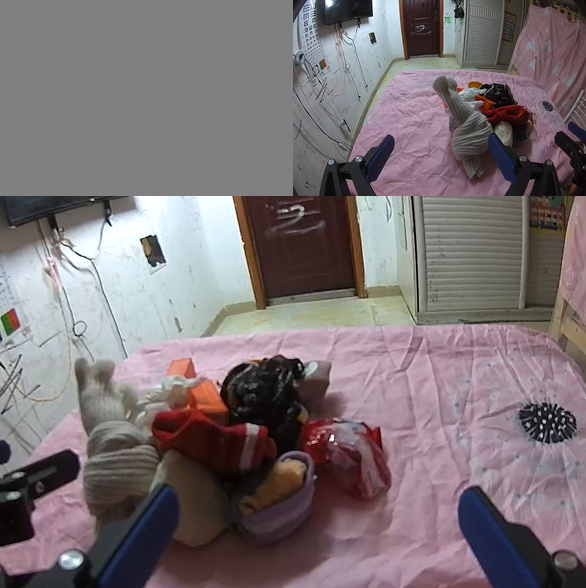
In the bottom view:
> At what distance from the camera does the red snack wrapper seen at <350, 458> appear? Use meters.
0.203 meters
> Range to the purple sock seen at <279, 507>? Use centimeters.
17.7 centimeters
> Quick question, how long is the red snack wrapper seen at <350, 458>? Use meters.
0.065 meters
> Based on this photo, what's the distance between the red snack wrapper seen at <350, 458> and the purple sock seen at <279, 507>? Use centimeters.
5.4 centimeters
